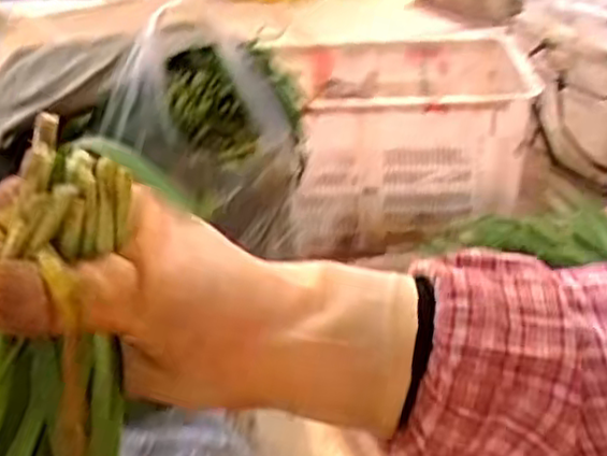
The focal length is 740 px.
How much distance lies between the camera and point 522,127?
4.440ft

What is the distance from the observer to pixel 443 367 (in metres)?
0.282

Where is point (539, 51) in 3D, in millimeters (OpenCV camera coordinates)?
(550, -412, 1677)

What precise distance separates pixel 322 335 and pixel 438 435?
0.204 feet

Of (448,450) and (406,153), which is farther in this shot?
(406,153)

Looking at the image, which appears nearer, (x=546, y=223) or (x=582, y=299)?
(x=582, y=299)

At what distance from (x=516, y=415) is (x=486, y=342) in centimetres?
3.5

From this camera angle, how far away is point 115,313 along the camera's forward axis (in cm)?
25.5

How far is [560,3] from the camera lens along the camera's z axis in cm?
169.8

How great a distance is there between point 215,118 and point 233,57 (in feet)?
0.249

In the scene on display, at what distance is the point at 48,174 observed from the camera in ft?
0.826

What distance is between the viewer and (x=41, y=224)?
0.251m

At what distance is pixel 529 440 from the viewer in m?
0.293

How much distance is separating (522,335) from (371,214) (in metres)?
1.199

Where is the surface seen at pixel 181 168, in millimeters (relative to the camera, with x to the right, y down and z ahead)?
(-137, -68, 857)

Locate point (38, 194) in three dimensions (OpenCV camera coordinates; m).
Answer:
(-0.086, -0.011, 0.251)

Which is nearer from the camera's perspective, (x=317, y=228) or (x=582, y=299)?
(x=582, y=299)

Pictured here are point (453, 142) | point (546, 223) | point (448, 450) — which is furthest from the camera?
point (453, 142)

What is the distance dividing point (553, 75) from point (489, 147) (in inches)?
18.46

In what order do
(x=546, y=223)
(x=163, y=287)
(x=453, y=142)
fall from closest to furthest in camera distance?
(x=163, y=287) < (x=546, y=223) < (x=453, y=142)

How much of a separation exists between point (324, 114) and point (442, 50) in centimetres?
44.7

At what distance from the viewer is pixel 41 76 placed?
103.4cm

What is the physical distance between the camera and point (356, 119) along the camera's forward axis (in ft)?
4.457
